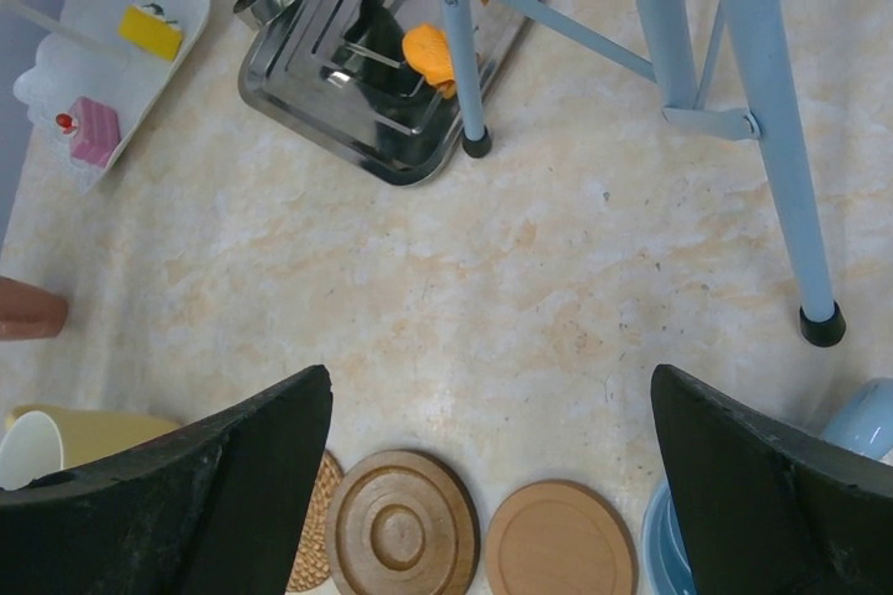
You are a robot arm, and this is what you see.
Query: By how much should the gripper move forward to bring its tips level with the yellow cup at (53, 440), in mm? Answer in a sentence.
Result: Along where the gripper points, the separation between its tips and the yellow cup at (53, 440) is 87 millimetres.
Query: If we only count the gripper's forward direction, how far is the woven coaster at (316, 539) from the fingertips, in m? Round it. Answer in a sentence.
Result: Along the gripper's pointing direction, the woven coaster at (316, 539) lies ahead of the fingertips by 0.03 metres.
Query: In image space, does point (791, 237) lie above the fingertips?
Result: Yes.
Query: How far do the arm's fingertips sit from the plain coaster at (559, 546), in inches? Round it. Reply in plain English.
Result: Straight-line range from the fingertips to the plain coaster at (559, 546): 8 inches.
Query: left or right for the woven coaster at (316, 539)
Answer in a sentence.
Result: With the gripper as reference, the woven coaster at (316, 539) sits to the left.
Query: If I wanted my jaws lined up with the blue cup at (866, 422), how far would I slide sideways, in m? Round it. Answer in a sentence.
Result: In the left-right direction, the blue cup at (866, 422) is displaced from the claw by 0.16 metres right.
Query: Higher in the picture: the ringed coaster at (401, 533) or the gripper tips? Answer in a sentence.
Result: In the picture, the gripper tips appear higher than the ringed coaster at (401, 533).
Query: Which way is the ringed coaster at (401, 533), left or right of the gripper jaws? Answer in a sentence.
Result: Compared with the jaws, the ringed coaster at (401, 533) is off to the left.
